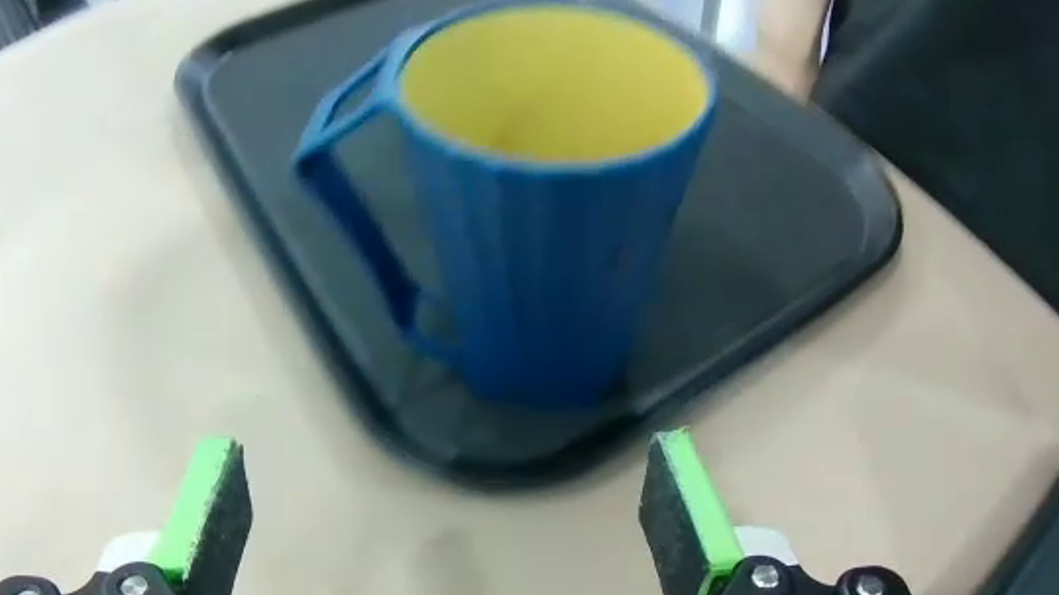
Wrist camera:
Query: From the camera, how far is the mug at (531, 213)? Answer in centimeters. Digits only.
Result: 15.5
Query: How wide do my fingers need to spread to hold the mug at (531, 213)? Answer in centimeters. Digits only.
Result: 9.9
